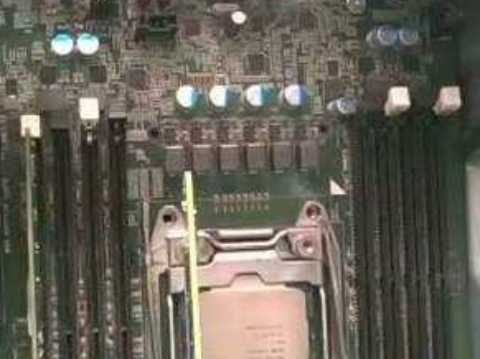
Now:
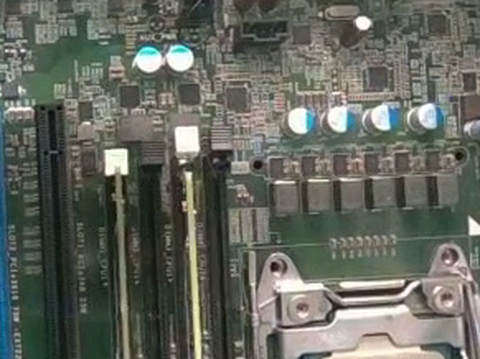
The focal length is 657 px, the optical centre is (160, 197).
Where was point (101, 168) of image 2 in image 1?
[21, 132]
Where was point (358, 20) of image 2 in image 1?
[234, 15]
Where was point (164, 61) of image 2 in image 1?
[75, 46]
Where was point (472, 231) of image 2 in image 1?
[333, 191]
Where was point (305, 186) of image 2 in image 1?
[192, 151]
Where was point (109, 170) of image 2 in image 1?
[22, 132]
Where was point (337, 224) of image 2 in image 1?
[219, 183]
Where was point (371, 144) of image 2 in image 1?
[250, 117]
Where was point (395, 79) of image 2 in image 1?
[270, 65]
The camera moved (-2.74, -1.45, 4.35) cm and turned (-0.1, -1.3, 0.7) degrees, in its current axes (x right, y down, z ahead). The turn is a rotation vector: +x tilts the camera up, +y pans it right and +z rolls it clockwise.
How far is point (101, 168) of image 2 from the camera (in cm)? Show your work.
In image 1: (21, 132)
Lens distortion: small
Without the rotation = (21, 132) rotated by (0.1, 1.3, -0.7) degrees = (36, 133)
Parallax in x = 36 - 101 = -65 px
Pixels from centre = 36 - 160 = -124 px
Depth = (focal length * move right - pixels from centre * move ahead) / parallax = (657 * (-2.74) - (-124) * 4.35) / (-65) = (-1800.18 - (-539.4)) / (-65) = -1260.78 / (-65) = 19.4 cm
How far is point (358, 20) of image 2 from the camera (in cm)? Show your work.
In image 1: (234, 15)
Lens distortion: small
Without the rotation = (234, 15) rotated by (0.1, 1.3, -0.7) degrees = (247, 12)
Parallax in x = 247 - 358 = -111 px
Pixels from centre = 247 - 160 = 87 px
Depth = (focal length * move right - pixels from centre * move ahead) / parallax = (657 * (-2.74) - 87 * 4.35) / (-111) = (-1800.18 - 378.45) / (-111) = -2178.63 / (-111) = 19.6 cm
